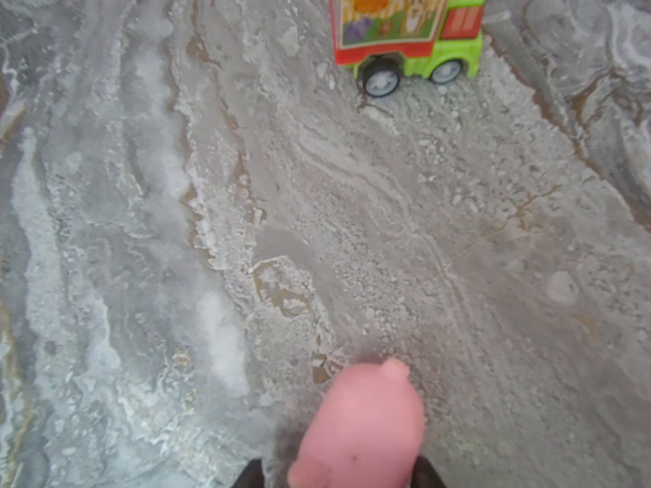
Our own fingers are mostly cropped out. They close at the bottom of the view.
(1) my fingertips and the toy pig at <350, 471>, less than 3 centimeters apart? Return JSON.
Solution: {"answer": true}
